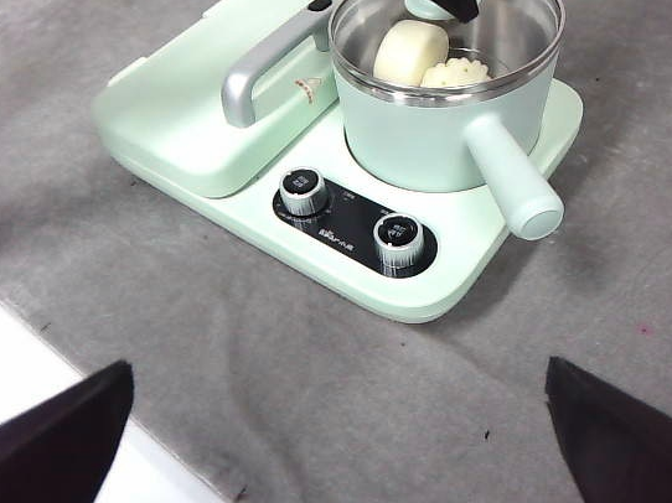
Operator: Distance from pixel x=573, y=258 to the steamer at x=440, y=134? No need to be exact.
Robot: ~15 cm
Operator: What distance is there between the ridged bun at x=459, y=72 and the smooth bun at x=409, y=50? No need to be exact.
Robot: ~4 cm
Operator: Give an estimate of the distance between pixel x=309, y=328 and pixel x=600, y=461. No need to be exact.
Robot: ~33 cm
Operator: What's the depth to pixel x=573, y=258? No need to be exact.
Robot: ~42 cm
Operator: The smooth bun at x=409, y=50 — depth? No need to be exact.
Robot: ~40 cm
Operator: distance from camera to pixel x=309, y=135? No need to be exact.
Robot: ~46 cm
Operator: How far away does the ridged bun at x=459, y=72 sit from the point where this was shot? No need to be exact.
Robot: ~40 cm
